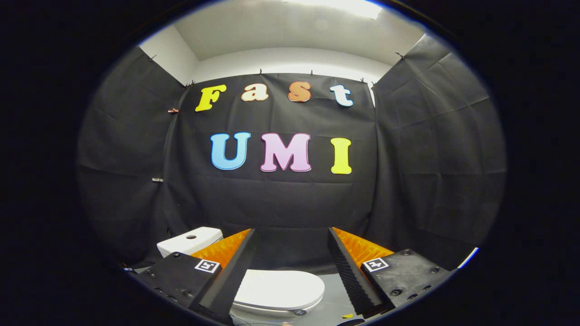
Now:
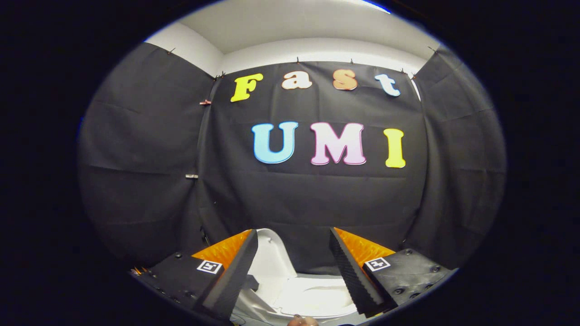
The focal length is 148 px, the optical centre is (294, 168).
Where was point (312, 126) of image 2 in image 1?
[263, 136]
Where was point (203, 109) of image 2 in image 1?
[171, 117]
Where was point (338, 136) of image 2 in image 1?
[285, 146]
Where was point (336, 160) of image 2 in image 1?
[283, 167]
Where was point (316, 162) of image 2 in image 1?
[265, 169]
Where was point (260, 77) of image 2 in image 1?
[223, 88]
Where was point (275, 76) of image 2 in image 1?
[237, 88]
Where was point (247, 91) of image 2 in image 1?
[210, 102]
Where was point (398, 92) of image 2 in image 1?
[351, 102]
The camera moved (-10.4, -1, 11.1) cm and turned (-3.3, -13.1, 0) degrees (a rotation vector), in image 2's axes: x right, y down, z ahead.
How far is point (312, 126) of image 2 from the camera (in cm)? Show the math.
In image 1: (263, 136)
Lens distortion: too large to triangulate
Depth by eye ≈ 94.3 cm
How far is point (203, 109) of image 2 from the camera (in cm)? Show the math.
In image 1: (171, 117)
Lens distortion: too large to triangulate
Depth by eye ≈ 107.6 cm
